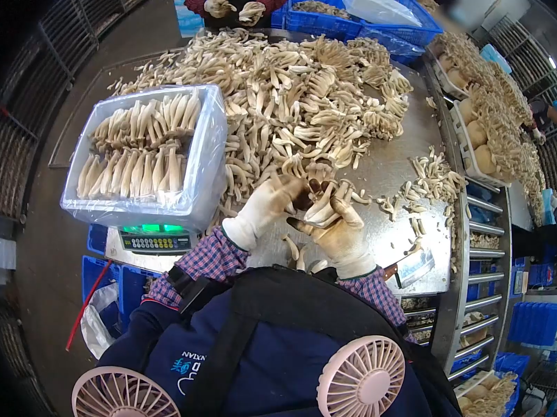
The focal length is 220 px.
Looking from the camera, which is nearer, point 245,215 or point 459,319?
point 245,215

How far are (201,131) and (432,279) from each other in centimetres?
88.3

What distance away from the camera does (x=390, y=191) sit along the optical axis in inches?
26.40

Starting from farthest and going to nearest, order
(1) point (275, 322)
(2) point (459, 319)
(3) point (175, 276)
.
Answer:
(2) point (459, 319), (3) point (175, 276), (1) point (275, 322)

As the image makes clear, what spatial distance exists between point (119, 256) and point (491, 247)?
5.879 ft

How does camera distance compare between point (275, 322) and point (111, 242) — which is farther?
point (111, 242)

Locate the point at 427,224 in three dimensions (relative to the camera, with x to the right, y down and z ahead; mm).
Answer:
(561, 55, 669)

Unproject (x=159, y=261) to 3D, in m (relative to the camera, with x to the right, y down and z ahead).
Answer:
(-0.367, 0.154, 0.568)

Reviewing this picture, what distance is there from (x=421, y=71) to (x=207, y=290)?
153.9cm

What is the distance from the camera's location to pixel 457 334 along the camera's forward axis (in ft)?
1.743

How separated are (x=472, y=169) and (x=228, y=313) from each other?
113.8cm

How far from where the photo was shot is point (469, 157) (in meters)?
0.698

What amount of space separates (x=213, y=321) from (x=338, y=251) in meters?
0.236

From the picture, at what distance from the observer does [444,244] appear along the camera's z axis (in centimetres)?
66.6

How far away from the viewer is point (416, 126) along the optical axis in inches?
31.06

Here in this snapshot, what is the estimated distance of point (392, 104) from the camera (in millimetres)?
726

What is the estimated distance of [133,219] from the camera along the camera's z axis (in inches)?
20.21

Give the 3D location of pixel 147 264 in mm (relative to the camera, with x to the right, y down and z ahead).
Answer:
(-417, 167, 568)

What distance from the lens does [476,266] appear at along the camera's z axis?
1.218m

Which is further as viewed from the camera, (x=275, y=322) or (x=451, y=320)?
(x=451, y=320)

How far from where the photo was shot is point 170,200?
34.3 cm

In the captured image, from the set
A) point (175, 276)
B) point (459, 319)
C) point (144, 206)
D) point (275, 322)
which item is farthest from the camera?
point (459, 319)

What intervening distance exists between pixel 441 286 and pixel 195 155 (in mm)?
927
